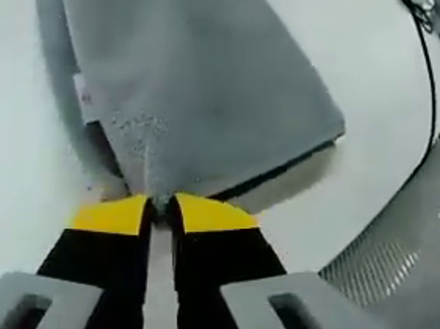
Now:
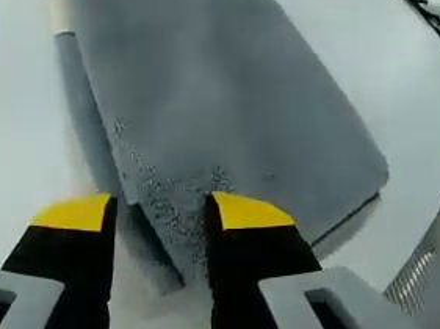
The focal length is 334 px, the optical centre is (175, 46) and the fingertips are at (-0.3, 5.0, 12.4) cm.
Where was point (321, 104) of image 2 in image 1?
[282, 58]
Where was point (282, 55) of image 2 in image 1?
[248, 22]
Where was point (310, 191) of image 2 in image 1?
[265, 138]
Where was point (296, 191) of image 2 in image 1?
[252, 137]
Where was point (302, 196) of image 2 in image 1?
[258, 141]
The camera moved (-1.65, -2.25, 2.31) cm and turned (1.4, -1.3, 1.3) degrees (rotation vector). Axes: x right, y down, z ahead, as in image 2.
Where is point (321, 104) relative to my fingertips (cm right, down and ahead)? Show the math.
In image 1: (282, 58)
Lens distortion: too large to triangulate
Estimated depth ~ 20.7 cm
Right of the camera ~ 9.9 cm
Down from the camera ~ 3.9 cm
Offset = (right, down, depth) - fingertips = (9.9, 3.9, 20.7) - (-0.3, 5.0, 12.4) = (10.2, -1.1, 8.3) cm
If I closed now, would that point be between the fingertips? no
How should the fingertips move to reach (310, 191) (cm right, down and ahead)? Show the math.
In image 1: (265, 138)
Lens distortion: too large to triangulate
Estimated depth ~ 15.6 cm
Right of the camera ~ 7.3 cm
Down from the camera ~ 7.8 cm
Offset = (right, down, depth) - fingertips = (7.3, 7.8, 15.6) - (-0.3, 5.0, 12.4) = (7.6, 2.8, 3.2) cm
If I closed now, would that point be between the fingertips? no
